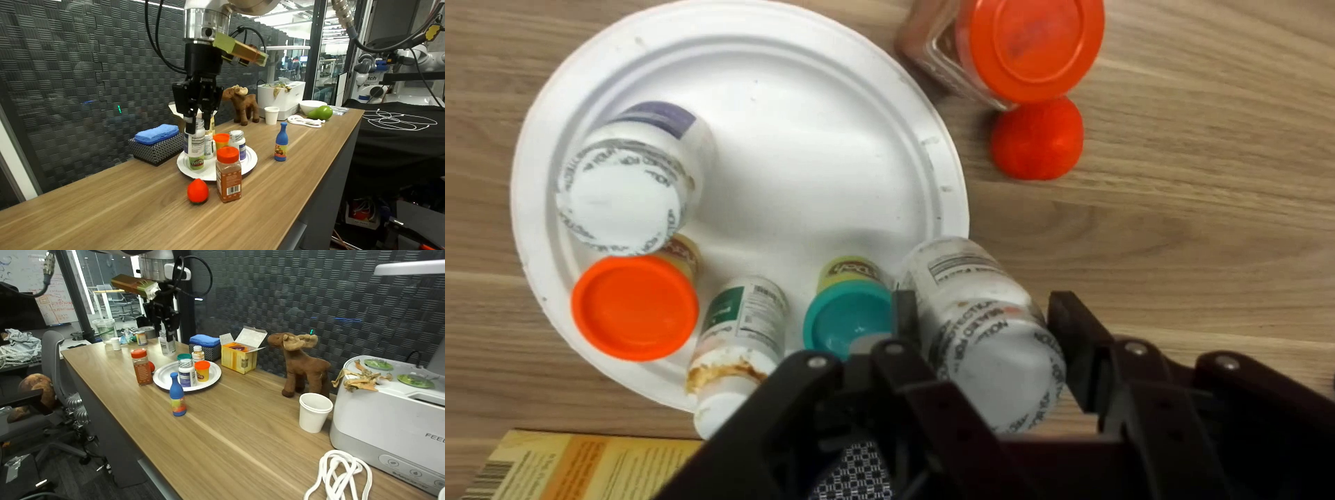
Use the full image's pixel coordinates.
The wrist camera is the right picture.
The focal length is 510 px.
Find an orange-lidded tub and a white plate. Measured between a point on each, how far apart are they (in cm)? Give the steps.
Orange-lidded tub: at (634, 309), depth: about 22.4 cm
White plate: at (806, 174), depth: about 26.6 cm
Difference in the image plane: about 9.5 cm
Depth difference = 26.6 - 22.4 = 4.2 cm
Straight-line distance = sqrt(difference in the image plane^2 + depth difference^2) = sqrt(9.5^2 + 4.2^2) = 10.4 cm
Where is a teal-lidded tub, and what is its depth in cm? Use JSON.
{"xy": [841, 321], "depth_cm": 24.6}
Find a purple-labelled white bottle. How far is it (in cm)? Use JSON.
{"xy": [622, 194], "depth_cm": 17.4}
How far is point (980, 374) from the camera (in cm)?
14.8
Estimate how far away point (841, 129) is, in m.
0.259
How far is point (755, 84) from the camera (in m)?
0.243
